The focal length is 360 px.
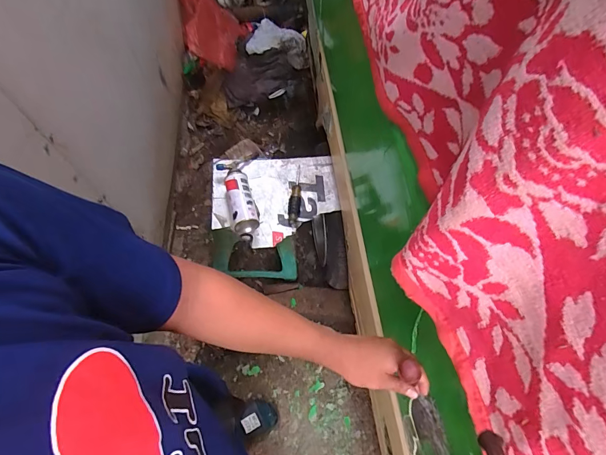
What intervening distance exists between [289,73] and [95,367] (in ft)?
5.234

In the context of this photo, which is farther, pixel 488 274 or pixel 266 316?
pixel 266 316

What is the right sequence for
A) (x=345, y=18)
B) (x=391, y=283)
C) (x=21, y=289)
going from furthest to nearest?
(x=345, y=18), (x=391, y=283), (x=21, y=289)

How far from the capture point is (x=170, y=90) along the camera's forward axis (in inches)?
58.09

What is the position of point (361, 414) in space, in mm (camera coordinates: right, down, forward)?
(201, 640, 1242)

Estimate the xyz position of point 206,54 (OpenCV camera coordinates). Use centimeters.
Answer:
(-39.0, -69.8, 146.2)

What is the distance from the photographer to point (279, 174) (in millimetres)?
1072

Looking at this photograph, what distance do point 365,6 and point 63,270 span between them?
2.019ft

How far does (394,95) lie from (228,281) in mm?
347

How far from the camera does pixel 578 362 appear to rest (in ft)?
0.941

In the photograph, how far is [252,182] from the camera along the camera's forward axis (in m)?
1.053

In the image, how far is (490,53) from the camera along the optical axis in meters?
0.340

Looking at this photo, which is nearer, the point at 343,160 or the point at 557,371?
the point at 557,371

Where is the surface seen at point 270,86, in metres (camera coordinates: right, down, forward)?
(-0.145, -0.628, 1.611)

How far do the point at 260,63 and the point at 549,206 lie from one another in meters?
1.568

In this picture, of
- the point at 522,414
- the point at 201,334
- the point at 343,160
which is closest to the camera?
the point at 522,414

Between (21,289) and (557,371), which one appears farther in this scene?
(557,371)

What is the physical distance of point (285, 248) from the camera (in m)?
1.248

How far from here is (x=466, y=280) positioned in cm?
36.5

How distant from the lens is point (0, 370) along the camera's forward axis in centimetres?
17.0

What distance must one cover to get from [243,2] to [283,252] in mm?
1259

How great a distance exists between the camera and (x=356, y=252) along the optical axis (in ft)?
3.445

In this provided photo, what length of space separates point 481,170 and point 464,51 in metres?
0.158
